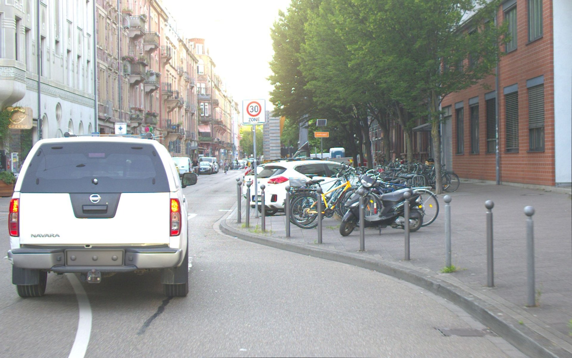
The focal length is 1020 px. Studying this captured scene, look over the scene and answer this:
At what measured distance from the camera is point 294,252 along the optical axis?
56.3 ft

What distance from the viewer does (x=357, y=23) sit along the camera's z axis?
115 ft

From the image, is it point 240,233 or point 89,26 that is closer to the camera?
point 240,233

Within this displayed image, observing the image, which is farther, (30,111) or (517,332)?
(30,111)

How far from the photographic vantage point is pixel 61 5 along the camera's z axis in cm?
5126

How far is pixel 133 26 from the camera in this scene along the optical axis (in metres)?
74.2

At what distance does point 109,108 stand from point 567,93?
121ft

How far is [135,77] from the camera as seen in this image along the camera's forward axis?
7528 centimetres

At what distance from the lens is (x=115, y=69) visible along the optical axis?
218ft

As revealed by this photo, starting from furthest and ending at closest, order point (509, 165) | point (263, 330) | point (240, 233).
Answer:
point (509, 165) → point (240, 233) → point (263, 330)

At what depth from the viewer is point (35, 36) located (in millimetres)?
46704

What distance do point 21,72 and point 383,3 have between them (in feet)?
50.3

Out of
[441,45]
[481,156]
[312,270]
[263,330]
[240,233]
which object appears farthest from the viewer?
[481,156]

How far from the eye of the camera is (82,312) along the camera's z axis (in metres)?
10.3

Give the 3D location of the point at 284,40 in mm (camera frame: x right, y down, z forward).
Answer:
(46, -7700, 58731)

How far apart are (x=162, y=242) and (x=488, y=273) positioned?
4559mm

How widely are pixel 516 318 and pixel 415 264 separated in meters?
4.79

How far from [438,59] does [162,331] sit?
2594cm

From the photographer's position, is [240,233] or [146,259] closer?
[146,259]

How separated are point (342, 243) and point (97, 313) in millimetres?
7578

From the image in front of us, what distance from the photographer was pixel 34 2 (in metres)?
42.4

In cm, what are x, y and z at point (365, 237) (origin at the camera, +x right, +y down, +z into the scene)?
(145, 110, 1828)

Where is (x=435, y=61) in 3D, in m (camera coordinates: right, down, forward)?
(5.00, -3.71, 33.72)
